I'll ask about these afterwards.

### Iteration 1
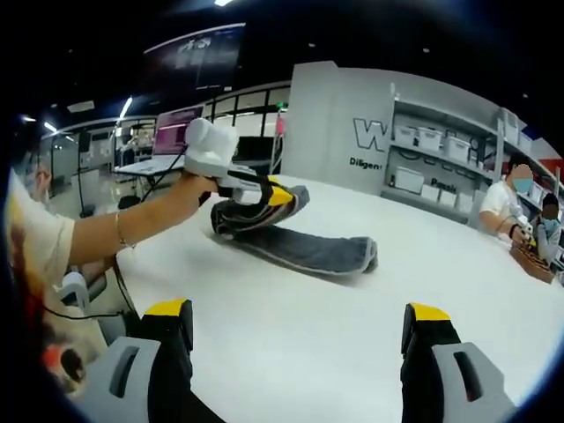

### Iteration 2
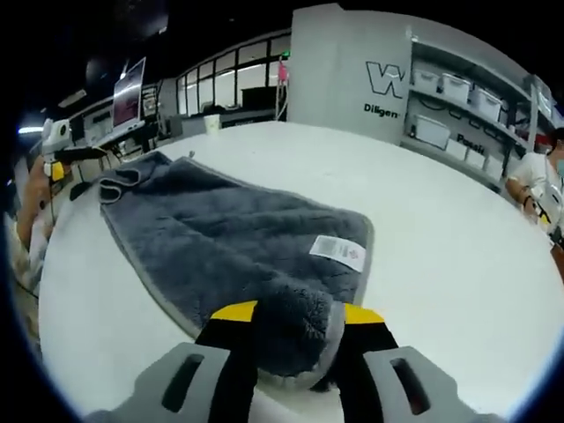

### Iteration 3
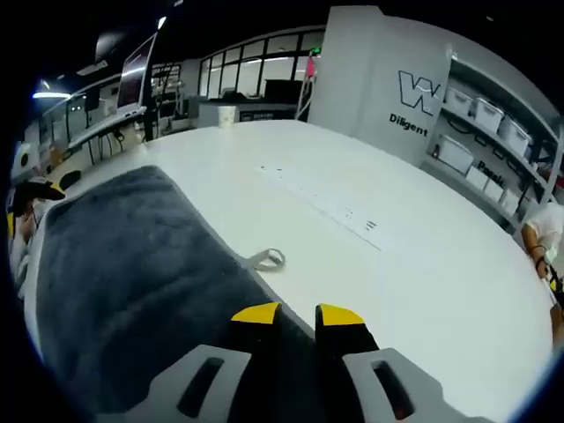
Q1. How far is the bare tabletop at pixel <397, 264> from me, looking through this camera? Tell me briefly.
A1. I'd say 0.200 meters.

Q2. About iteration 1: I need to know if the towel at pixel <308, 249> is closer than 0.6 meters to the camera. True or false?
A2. true

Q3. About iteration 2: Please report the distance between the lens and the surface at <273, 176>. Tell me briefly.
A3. Close to 0.323 meters.

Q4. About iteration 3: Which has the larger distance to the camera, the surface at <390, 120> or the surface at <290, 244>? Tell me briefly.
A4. The surface at <390, 120> is farther.

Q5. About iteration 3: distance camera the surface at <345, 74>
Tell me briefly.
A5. It's about 1.835 meters away.

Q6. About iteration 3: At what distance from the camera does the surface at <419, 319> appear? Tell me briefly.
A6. Somewhere near 0.141 meters.

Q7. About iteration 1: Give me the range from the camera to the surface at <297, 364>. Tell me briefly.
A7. About 0.149 meters.

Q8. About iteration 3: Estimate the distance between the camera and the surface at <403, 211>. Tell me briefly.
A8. 0.310 meters or so.

